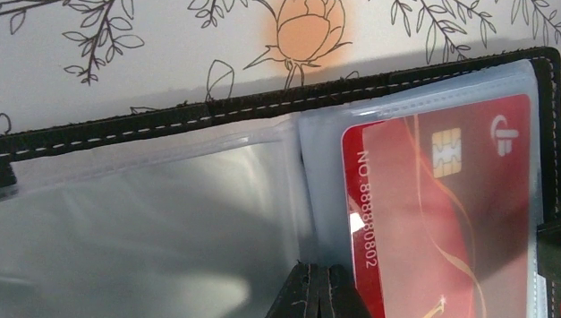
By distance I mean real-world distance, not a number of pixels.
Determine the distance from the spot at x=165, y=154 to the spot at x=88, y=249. 2.4 centimetres
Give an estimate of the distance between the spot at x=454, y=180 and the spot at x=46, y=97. 8.9 centimetres
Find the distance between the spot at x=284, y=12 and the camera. 8.5 centimetres
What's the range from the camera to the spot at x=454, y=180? 8.9 centimetres
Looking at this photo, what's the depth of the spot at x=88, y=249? 8.1 centimetres
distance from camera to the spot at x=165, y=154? 8.2 centimetres
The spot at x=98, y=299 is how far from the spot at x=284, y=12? 7.2 centimetres
